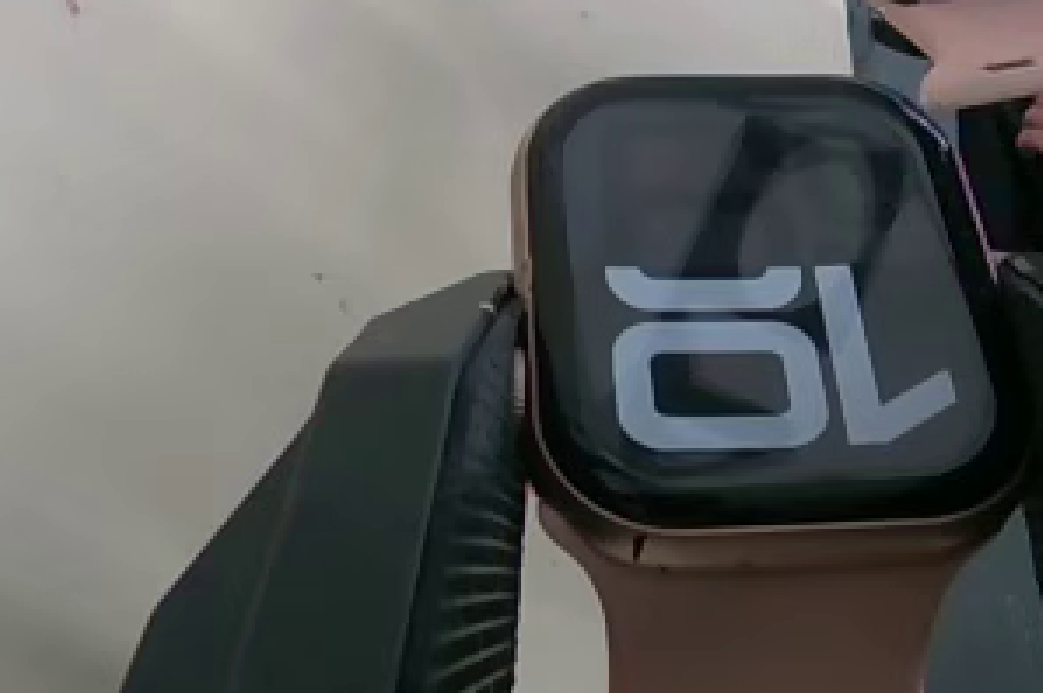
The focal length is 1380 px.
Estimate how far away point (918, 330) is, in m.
0.097
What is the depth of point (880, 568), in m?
0.092
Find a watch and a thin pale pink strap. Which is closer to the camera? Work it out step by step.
Watch: at (775, 404), depth ≈ 9.3 cm
Thin pale pink strap: at (1006, 43), depth ≈ 12.3 cm
Depths: 9.3 < 12.3
Closer: watch
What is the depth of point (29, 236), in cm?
15.4
